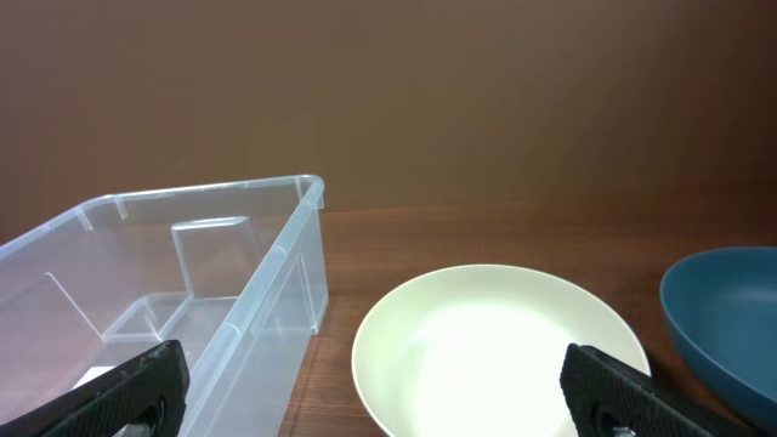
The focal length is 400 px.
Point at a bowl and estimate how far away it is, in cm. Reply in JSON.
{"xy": [465, 335], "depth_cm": 35.5}
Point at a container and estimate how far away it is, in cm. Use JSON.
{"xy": [187, 265], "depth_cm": 44.9}
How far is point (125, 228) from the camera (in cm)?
43.5
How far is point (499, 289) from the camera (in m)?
0.366
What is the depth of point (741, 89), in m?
0.501
